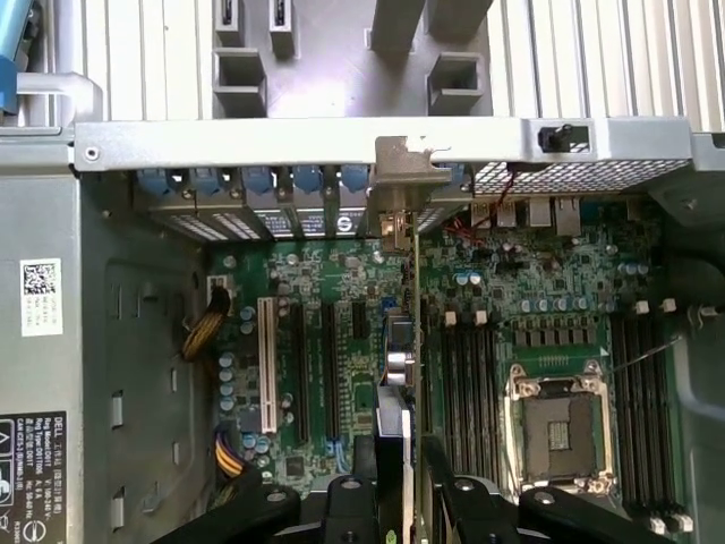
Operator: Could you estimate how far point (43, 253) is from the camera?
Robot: 14.8 centimeters
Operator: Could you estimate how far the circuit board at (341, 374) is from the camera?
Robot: 30.0 centimeters
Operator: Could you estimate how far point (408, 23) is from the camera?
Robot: 30.3 centimeters
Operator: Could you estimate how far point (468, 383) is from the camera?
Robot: 30.2 centimeters
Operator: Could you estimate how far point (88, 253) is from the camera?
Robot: 15.6 centimeters
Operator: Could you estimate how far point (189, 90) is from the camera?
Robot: 32.8 centimeters
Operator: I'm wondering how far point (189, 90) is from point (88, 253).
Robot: 21.8 centimeters
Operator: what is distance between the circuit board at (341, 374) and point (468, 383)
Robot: 8.6 centimeters
